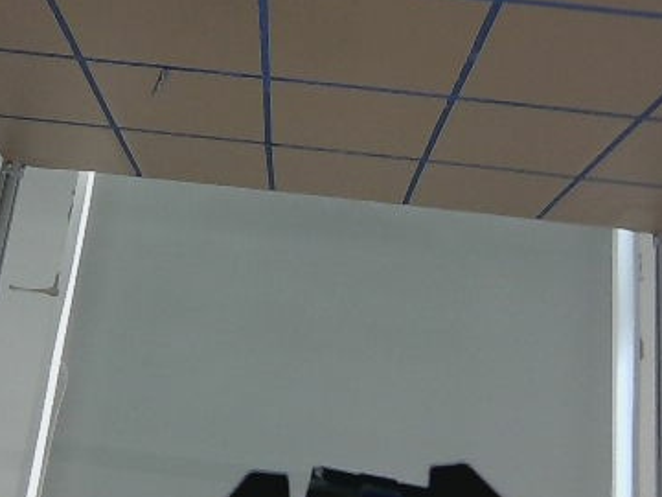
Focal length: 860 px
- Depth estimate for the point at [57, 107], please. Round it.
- 1.2 meters.
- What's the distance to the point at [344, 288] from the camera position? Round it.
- 2.5 meters.
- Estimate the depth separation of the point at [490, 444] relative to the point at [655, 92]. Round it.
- 1.4 meters.
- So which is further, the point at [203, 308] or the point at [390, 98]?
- The point at [203, 308].
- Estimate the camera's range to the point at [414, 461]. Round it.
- 2.4 meters.
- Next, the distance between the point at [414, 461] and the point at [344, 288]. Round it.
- 0.5 meters.
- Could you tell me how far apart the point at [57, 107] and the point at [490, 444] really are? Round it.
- 1.6 meters.
